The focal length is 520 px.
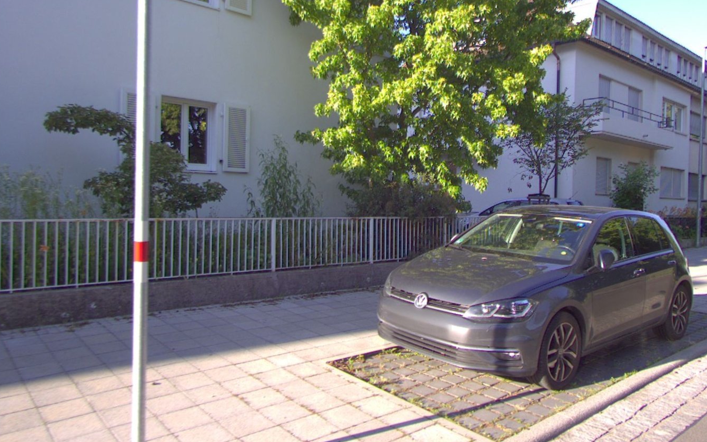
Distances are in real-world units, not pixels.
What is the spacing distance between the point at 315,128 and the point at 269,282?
3602 mm

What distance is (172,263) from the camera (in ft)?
21.7

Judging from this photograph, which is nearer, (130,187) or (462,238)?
(462,238)

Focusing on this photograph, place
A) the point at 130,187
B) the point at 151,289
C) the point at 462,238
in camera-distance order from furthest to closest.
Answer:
the point at 130,187 → the point at 151,289 → the point at 462,238

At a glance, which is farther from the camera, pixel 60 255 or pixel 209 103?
pixel 209 103

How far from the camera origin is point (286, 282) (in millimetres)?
7506

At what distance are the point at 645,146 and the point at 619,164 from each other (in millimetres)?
2834

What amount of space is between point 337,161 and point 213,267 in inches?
137

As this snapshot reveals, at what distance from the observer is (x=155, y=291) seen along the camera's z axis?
20.5 feet

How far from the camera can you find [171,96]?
911 cm

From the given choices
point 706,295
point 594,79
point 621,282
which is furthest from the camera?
point 594,79

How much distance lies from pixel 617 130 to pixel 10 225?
19052 mm

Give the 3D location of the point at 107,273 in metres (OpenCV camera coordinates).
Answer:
(-2.86, 0.58, 6.07)

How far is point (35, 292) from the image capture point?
545 cm

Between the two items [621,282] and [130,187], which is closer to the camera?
[621,282]

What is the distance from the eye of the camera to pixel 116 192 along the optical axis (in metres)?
6.79

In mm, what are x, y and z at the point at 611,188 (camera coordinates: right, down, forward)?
(10283, -1268, 20929)

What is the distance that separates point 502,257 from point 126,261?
13.9 feet

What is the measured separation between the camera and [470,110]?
9.25 m

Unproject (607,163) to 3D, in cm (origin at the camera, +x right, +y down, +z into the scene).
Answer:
(1007, -221, 2076)

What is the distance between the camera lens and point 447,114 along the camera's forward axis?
968 centimetres

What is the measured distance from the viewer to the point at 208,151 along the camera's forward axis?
9.75m

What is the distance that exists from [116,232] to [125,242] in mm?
228
